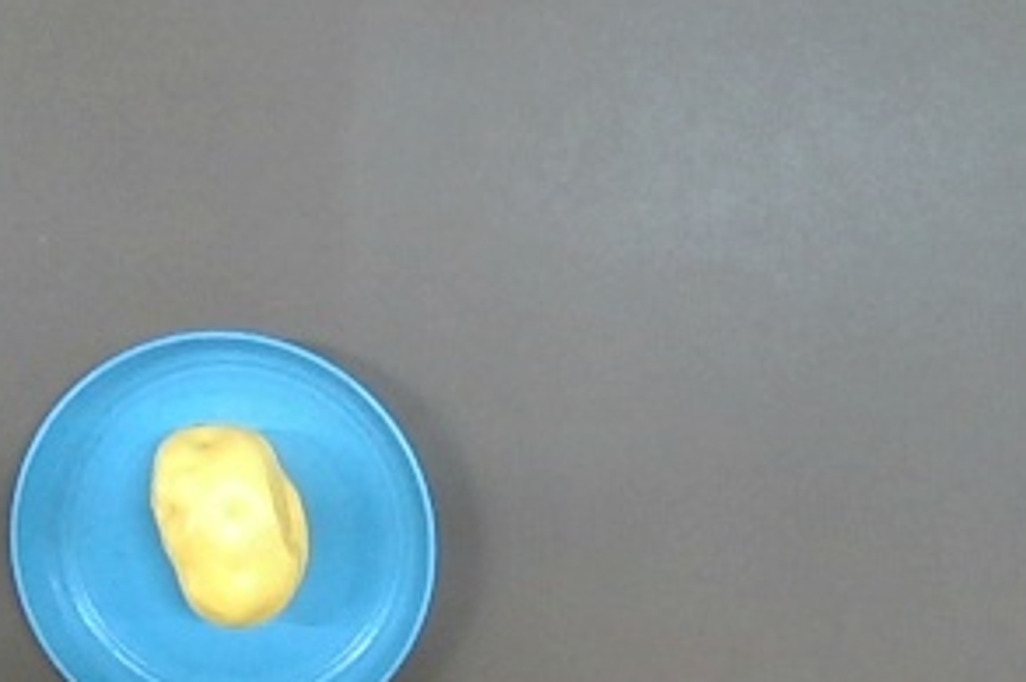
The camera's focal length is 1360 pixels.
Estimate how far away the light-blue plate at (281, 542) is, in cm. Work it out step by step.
Real size ≈ 19.8 cm
Opposite edges: (12, 542), (435, 542)
Size in pixels = 435 - 12 = 423 px
Distance from the camera = focal length * real size / size in pixels = 1360 * 19.8 / 423 = 63.7 cm
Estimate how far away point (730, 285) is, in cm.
62.1
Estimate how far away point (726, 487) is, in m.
0.636
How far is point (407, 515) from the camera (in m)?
0.628
